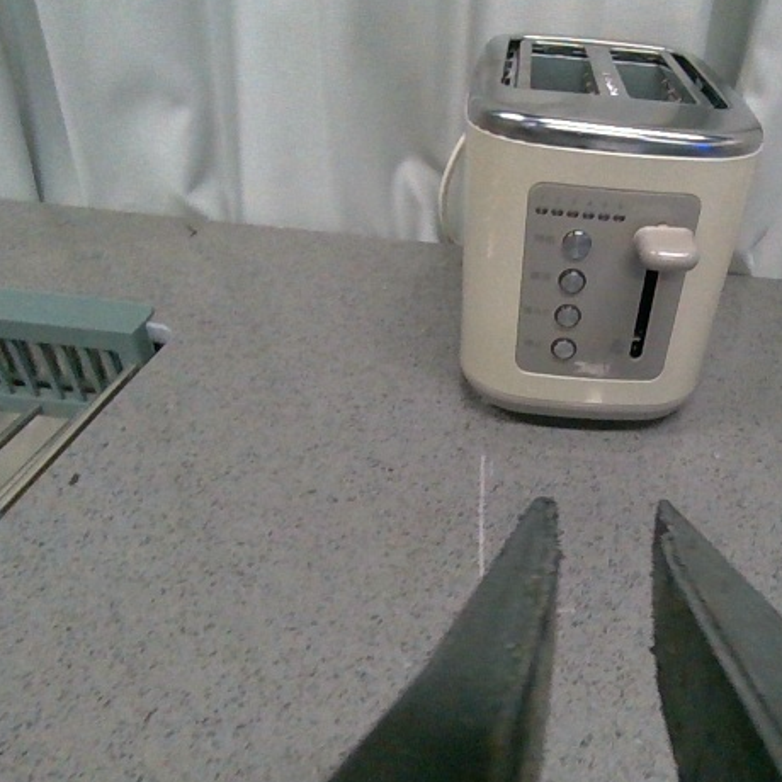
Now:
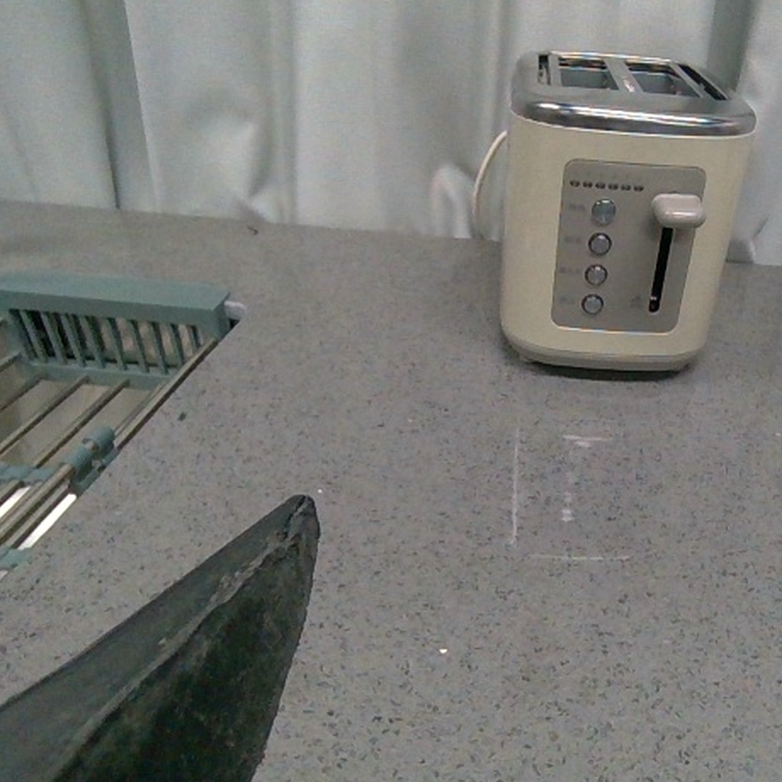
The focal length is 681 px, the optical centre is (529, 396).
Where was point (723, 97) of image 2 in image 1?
[723, 104]
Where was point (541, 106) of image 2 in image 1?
[502, 116]
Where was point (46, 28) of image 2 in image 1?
out of view
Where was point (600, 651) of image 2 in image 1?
out of view
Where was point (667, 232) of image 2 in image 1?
[652, 273]
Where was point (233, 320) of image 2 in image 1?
[158, 344]
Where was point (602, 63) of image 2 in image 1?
[583, 51]
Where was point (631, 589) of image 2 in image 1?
[597, 728]
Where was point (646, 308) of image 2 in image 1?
[627, 353]
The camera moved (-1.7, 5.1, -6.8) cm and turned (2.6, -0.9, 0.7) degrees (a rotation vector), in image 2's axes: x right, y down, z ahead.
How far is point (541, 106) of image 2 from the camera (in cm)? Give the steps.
Same point in image 1: (502, 116)
Lens distortion: small
With the camera's turn undone = (502, 116) rotated by (-2.6, 0.9, -0.7) degrees = (510, 152)
Parallax in y = 152 - 106 = 46 px
Pixels from centre = 152 - 396 = -244 px
Depth = (focal length * move down - pixels from centre * move ahead) / parallax = (681 * 5.1 - (-244) * (-6.8)) / 46 = (3473.1 - 1659.2) / 46 = 1813.9 / 46 = 39.4 cm
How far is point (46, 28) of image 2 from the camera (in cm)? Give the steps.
Same point in image 1: out of view, so can't triangulate
Depth: about 63.0 cm
